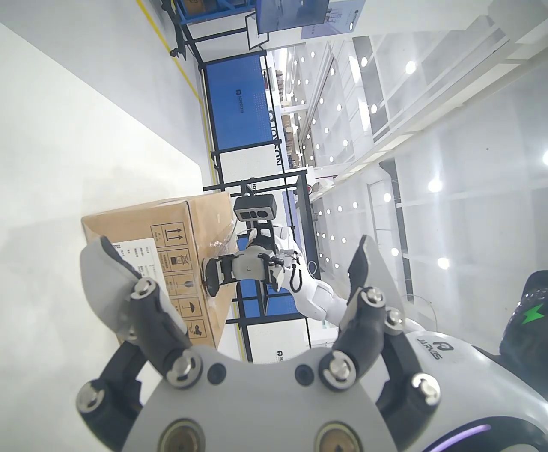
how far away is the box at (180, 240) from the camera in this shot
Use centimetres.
28.6 cm
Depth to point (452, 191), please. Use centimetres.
367.7 cm
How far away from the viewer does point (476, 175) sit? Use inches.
130.0 in
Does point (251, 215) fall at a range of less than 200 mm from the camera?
no
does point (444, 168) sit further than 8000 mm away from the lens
no
